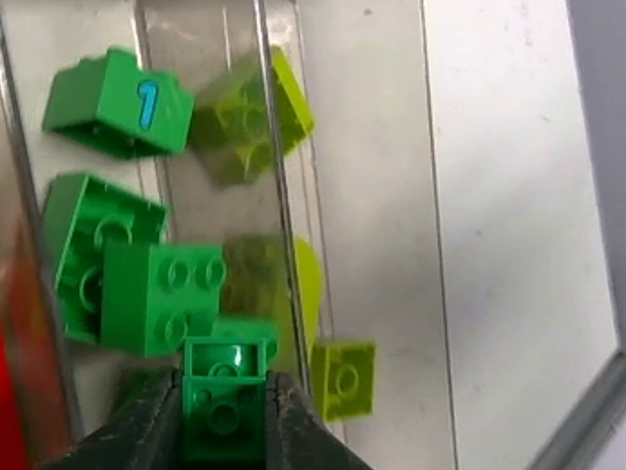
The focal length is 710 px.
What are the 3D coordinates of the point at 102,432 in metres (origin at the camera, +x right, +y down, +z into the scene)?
(-0.031, 0.029, 0.101)

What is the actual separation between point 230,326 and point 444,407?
112 mm

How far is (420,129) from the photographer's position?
0.877 feet

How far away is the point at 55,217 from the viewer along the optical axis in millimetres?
206

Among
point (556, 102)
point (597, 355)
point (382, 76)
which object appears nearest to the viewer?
point (382, 76)

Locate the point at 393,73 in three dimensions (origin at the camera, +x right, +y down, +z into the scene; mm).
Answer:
(29, -59, 272)

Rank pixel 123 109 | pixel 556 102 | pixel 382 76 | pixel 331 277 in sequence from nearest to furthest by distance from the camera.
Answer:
1. pixel 123 109
2. pixel 382 76
3. pixel 331 277
4. pixel 556 102

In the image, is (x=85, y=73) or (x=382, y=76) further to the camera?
(x=382, y=76)

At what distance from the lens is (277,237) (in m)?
0.217

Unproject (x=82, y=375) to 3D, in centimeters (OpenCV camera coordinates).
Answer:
(-7.7, 4.7, 22.9)

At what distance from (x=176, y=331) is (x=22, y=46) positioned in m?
0.099

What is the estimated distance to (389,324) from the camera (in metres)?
0.298

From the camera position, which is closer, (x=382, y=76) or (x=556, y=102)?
(x=382, y=76)

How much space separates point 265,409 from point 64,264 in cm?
10.4

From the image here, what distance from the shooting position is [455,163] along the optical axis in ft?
1.272

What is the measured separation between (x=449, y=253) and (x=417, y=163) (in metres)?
0.127

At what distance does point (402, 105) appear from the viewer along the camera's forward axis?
0.271 meters

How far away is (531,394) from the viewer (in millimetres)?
458

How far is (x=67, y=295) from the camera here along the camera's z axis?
0.672 feet

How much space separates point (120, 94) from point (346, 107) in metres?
0.112

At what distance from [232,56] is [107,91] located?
0.129ft

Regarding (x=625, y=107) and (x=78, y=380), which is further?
(x=625, y=107)

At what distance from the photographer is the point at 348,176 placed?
300mm
